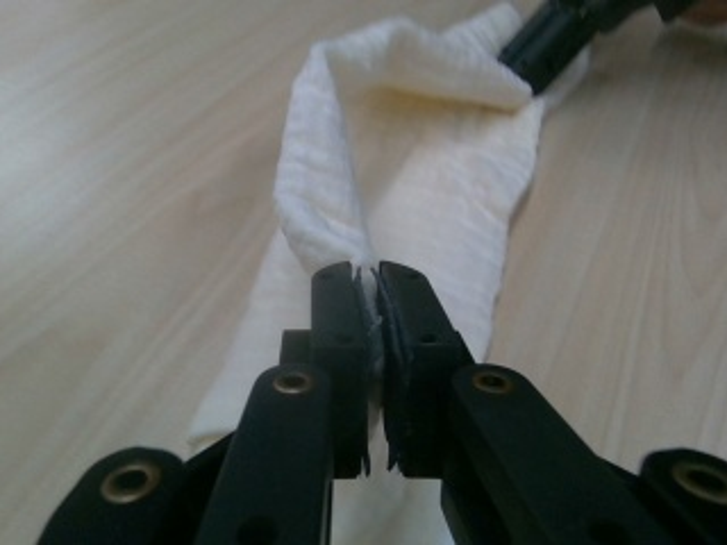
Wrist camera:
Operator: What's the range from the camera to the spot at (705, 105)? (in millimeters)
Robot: 270 millimeters.
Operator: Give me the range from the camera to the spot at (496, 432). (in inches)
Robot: 2.5 inches.
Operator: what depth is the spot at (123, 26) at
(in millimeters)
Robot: 271 millimeters.
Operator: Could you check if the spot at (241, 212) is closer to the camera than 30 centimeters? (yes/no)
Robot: Yes.
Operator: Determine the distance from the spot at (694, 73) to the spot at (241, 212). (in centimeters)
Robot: 26.1 centimeters.
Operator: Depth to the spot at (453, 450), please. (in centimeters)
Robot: 7.6 centimeters.
